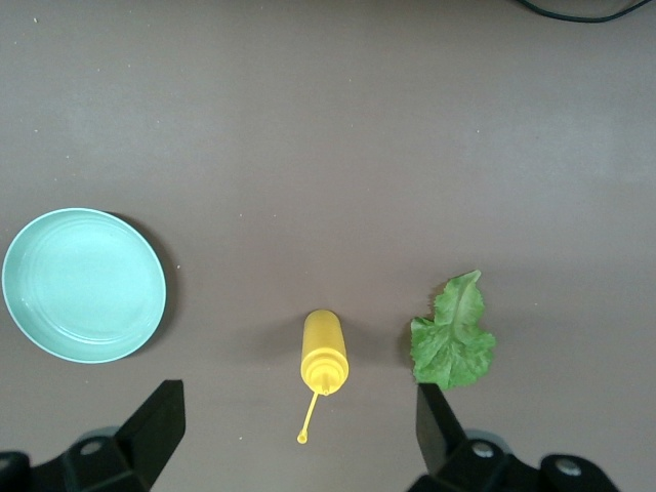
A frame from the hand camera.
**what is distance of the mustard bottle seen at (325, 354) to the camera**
about 39.4 centimetres

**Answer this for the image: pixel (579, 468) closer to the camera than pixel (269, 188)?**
yes

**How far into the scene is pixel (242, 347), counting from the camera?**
about 53.3 centimetres

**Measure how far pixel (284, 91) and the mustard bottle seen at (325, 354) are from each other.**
about 31.3 centimetres

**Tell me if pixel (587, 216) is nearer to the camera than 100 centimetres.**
yes

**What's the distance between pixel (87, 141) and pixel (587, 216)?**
about 64.7 centimetres

